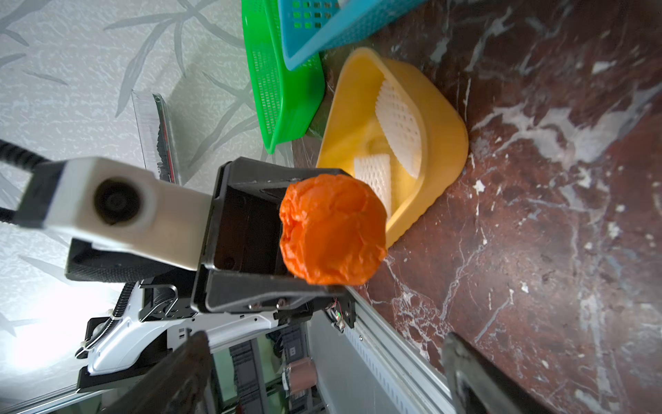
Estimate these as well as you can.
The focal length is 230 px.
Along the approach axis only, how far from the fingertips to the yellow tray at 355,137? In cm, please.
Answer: About 28.2 centimetres, forward only.
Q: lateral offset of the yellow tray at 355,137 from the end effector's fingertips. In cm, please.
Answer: 4.3 centimetres to the right, roughly.
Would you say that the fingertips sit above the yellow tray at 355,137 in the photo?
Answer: No.
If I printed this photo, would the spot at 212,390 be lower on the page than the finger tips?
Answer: Yes.
